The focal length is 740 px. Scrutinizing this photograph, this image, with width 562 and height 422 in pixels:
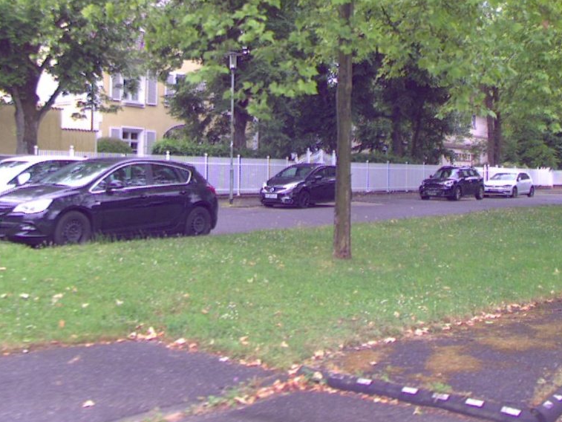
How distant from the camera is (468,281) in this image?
954 centimetres

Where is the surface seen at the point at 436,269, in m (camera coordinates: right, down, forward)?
(2.13, 0.76, 10.27)

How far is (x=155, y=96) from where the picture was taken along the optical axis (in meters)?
38.5

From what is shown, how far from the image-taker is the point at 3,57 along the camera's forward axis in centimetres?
2145

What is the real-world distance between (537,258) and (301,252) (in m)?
3.74

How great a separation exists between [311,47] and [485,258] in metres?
4.58

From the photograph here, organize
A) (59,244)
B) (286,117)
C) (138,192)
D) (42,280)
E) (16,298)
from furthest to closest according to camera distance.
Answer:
(286,117) → (138,192) → (59,244) → (42,280) → (16,298)

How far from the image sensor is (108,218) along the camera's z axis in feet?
38.3

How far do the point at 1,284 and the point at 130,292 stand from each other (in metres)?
1.39

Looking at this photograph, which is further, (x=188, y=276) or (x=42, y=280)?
(x=188, y=276)

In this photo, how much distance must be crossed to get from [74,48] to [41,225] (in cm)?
1394

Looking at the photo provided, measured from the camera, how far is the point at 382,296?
8454 millimetres

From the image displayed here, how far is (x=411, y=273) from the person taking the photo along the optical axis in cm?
991

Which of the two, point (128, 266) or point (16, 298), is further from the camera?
point (128, 266)

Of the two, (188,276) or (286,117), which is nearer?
(188,276)

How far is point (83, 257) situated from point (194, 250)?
1715 millimetres

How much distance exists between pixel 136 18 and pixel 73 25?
32.2ft

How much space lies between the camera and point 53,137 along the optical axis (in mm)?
28583

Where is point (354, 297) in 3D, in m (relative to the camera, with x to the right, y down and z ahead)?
(0.81, 0.92, 8.30)

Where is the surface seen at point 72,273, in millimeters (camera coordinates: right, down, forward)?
(-2499, 722, 8743)

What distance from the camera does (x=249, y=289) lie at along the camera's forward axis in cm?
860

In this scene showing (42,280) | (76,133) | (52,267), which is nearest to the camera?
(42,280)

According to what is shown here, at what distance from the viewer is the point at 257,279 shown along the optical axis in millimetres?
9106
